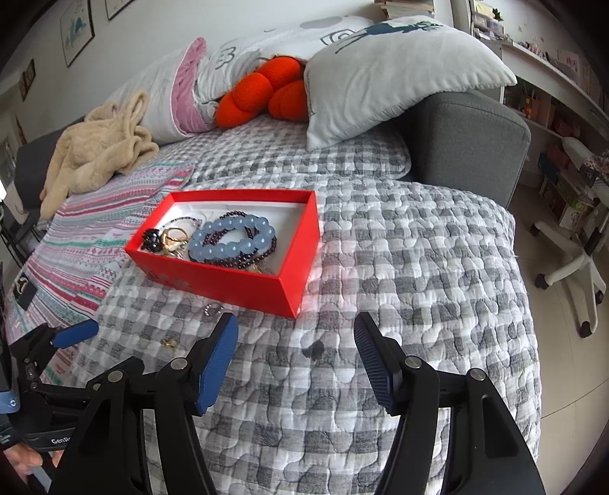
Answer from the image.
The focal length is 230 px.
Prompt: Tell me which of the point at x=318, y=87 and the point at x=457, y=122 sits nearer to the lens.
Response: the point at x=457, y=122

Prompt: How long would a straight line from the point at x=457, y=122 to the point at x=295, y=437 be? No need to be exact. Write numbers in words.
Response: fifteen inches

Prompt: Can you tell me whether the point at x=136, y=320 or the point at x=122, y=374 is closer to the camera?
Response: the point at x=122, y=374

Prompt: I'm trying to figure out if the point at x=407, y=388 or the point at x=295, y=437 is closer to the camera. Which?
Response: the point at x=407, y=388

Prompt: Please tell me the depth of the point at x=484, y=153 as seen from the camera. No need to be exact. Write numbers in words.
Response: nine inches

Prompt: Any idea how far the point at x=136, y=320 is from the point at x=484, y=153? No need to be exact. Write numbers in words.
Response: twenty inches

